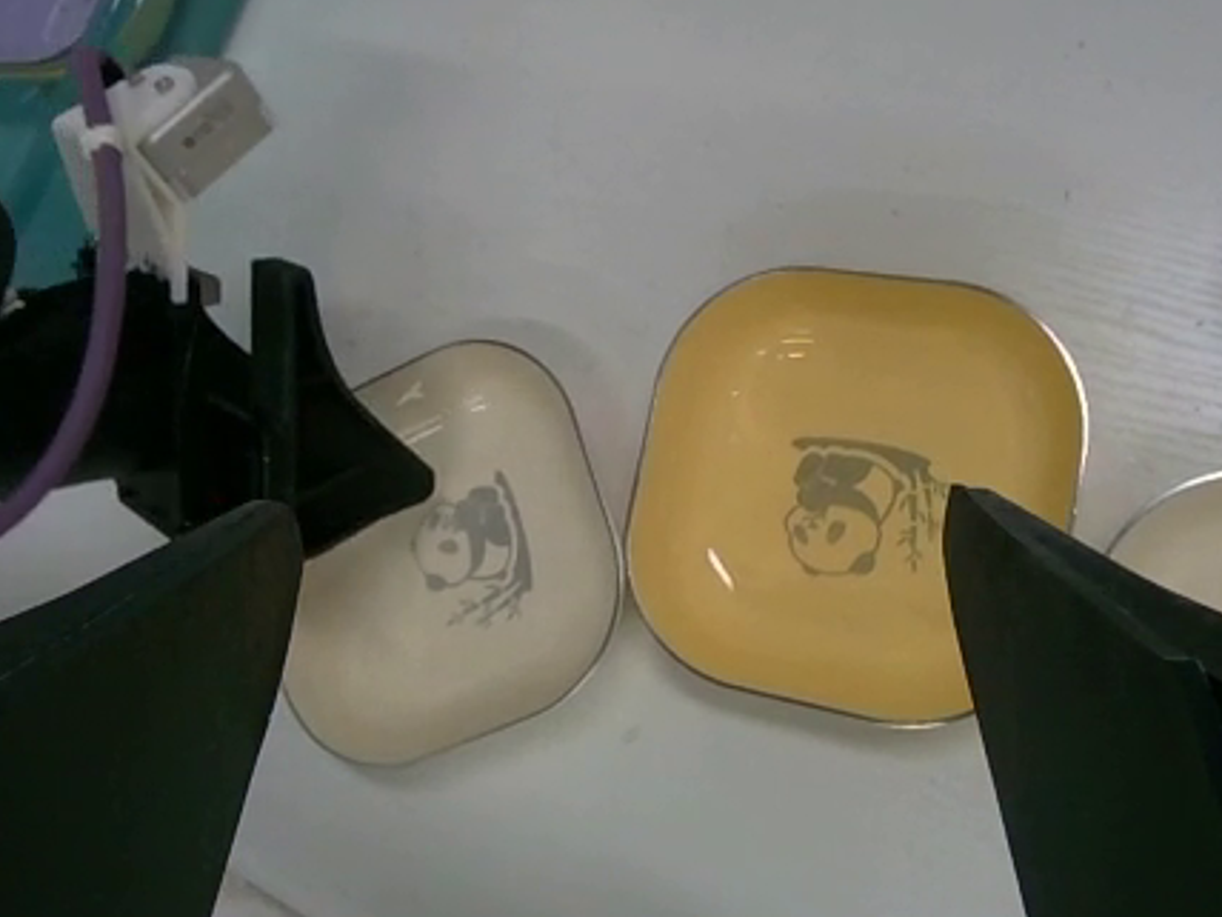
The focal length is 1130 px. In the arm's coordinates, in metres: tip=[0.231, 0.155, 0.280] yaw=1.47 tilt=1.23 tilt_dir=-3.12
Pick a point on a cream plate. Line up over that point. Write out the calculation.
Cream plate: pixel (446, 624)
Going straight down, the gripper lands at: (911, 660)
Gap right in the image: about -0.178 m
Gap up in the image: about 0.021 m
Image right, in the arm's axes = (cos(yaw), sin(yaw)) = (cos(1.47), sin(1.47)) = (0.101, 0.995)
Image up, in the arm's axes = (-sin(yaw), cos(yaw)) = (-0.995, 0.101)
Move = gap right * image right + gap up * image up = -0.178 * (0.101, 0.995) + 0.021 * (-0.995, 0.101) = (-0.039, -0.175) m
Target = tip + move = (0.231, 0.155) + (-0.039, -0.175) = (0.192, -0.020) m
Distance to move = sqrt((-0.039)^2 + (-0.175)^2) = 0.179 m
Lined up before the move (within 0.02 m)? 0.179 >= 0.02, so no
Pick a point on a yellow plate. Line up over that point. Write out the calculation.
Yellow plate: pixel (829, 395)
Going straight down, the gripper lands at: (911, 660)
Gap right in the image: about -0.020 m
Gap up in the image: about 0.092 m
Image right, in the arm's axes = (cos(yaw), sin(yaw)) = (cos(1.47), sin(1.47)) = (0.101, 0.995)
Image up, in the arm's axes = (-sin(yaw), cos(yaw)) = (-0.995, 0.101)
Move = gap right * image right + gap up * image up = -0.020 * (0.101, 0.995) + 0.092 * (-0.995, 0.101) = (-0.094, -0.011) m
Target = tip + move = (0.231, 0.155) + (-0.094, -0.011) = (0.137, 0.144) m
Distance to move = sqrt((-0.094)^2 + (-0.011)^2) = 0.095 m
Lined up before the move (within 0.02 m)? 0.095 >= 0.02, so no
